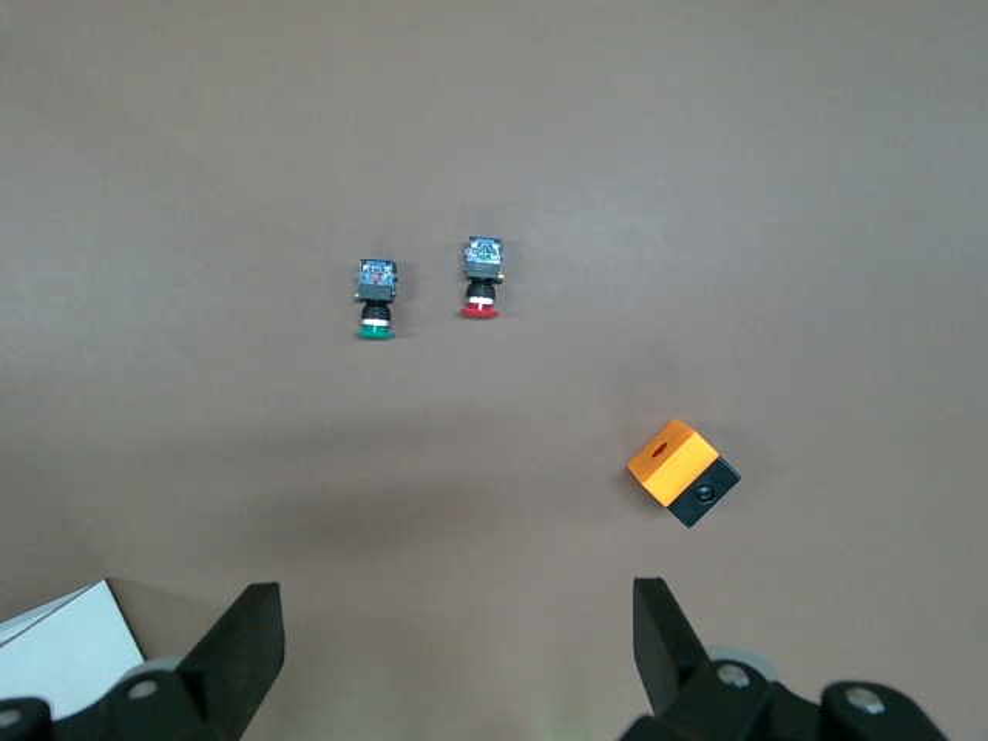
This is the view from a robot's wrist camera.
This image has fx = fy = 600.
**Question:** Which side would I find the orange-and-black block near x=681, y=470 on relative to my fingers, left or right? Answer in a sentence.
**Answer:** In this image, the orange-and-black block near x=681, y=470 sits on the gripper's right.

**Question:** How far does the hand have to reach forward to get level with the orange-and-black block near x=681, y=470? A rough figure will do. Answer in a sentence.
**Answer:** Measured along the approach axis, the fingertips are short of the orange-and-black block near x=681, y=470 by 39 cm.

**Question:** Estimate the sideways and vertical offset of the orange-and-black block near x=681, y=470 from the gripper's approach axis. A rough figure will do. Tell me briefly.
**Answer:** You'd move 19 cm right and 8 cm down.

